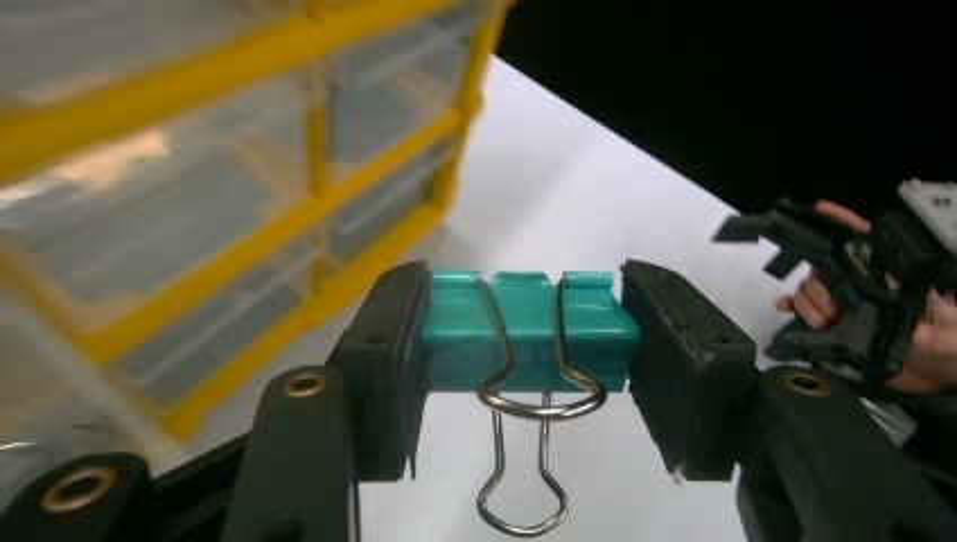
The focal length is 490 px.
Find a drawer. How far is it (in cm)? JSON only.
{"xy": [125, 217], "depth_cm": 16.3}
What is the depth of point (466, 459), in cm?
31.5
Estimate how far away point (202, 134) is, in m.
0.160
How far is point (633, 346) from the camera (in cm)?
8.8
